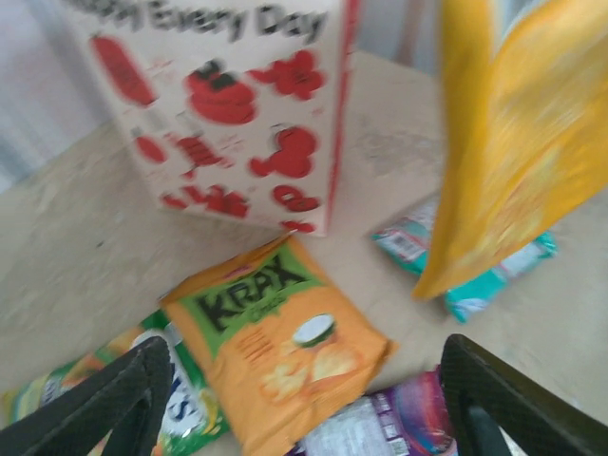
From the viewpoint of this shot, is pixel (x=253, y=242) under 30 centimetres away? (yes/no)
no

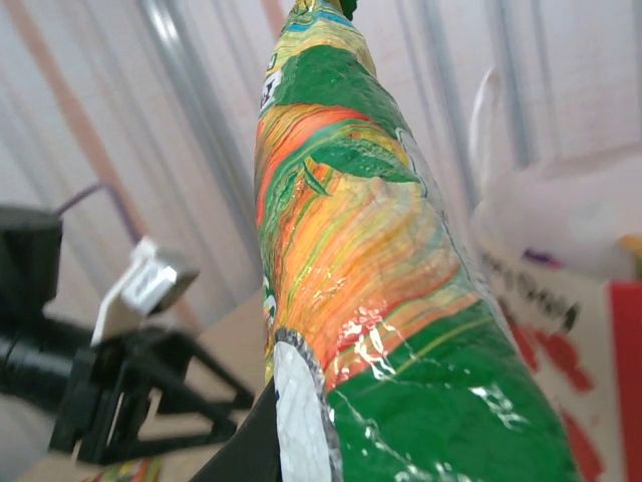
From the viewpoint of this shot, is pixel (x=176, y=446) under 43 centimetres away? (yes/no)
yes

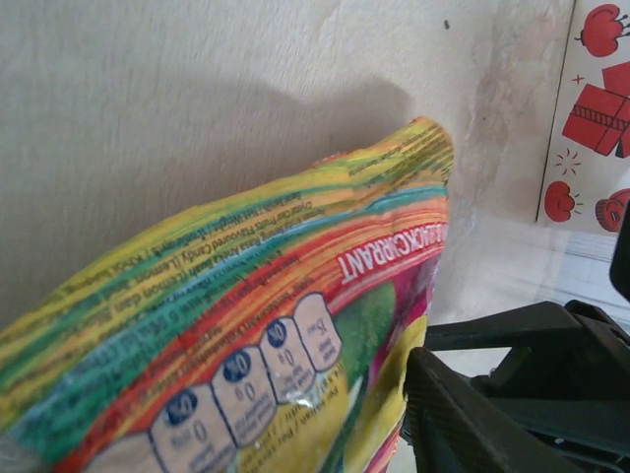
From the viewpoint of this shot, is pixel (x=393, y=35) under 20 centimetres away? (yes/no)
yes

